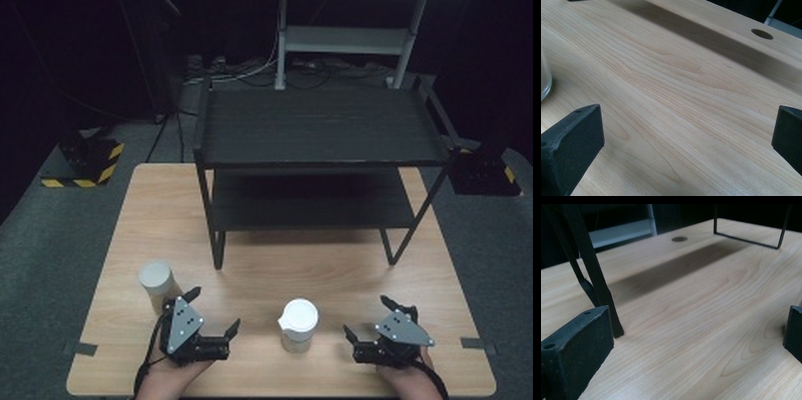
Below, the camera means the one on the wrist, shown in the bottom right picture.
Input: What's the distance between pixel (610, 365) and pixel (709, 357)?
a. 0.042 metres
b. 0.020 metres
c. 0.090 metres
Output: c
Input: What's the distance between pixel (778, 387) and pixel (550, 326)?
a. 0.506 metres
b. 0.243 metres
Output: b
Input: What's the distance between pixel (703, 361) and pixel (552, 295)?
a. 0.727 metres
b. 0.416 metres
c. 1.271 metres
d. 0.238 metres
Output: d
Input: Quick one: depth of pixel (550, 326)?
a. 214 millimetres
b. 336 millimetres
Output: a
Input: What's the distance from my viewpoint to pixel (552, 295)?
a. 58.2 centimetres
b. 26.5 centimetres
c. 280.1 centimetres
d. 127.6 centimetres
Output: b
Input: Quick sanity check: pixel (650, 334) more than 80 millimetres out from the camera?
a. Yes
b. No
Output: a
